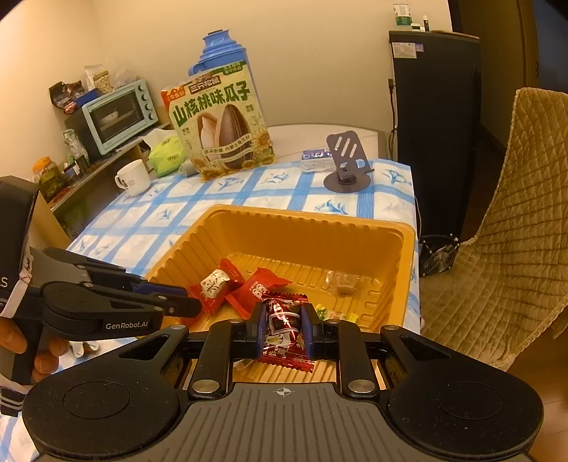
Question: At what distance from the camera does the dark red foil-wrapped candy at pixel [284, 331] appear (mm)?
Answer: Roughly 128 mm

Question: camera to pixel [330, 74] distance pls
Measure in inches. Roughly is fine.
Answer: Roughly 38 in

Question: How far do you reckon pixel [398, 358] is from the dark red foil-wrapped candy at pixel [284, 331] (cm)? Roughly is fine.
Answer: Roughly 7 cm

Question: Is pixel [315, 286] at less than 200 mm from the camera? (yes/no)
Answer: No

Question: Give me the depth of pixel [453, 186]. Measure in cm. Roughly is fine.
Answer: Roughly 79 cm

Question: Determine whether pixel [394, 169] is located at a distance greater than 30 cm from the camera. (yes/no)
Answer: Yes

